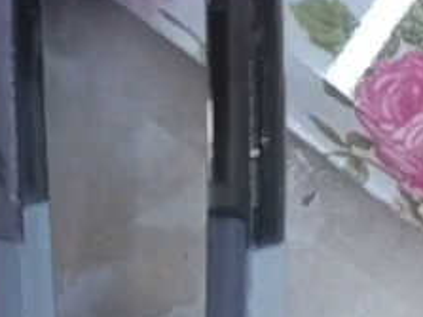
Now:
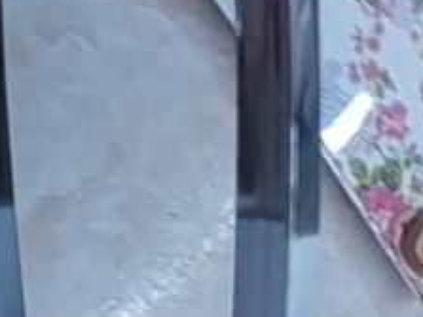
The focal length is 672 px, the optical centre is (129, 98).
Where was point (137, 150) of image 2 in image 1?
out of view
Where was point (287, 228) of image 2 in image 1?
on the gripper
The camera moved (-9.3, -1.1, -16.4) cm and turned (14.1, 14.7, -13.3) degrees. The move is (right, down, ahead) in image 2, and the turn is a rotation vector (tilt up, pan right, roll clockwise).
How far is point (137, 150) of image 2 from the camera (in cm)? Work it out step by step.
Same point in image 1: out of view, so can't triangulate
Depth by eye ≈ 24.1 cm
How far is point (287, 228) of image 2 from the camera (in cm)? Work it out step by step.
Same point in image 1: it moves with the camera, so can't triangulate
Depth by eye ≈ 5.1 cm
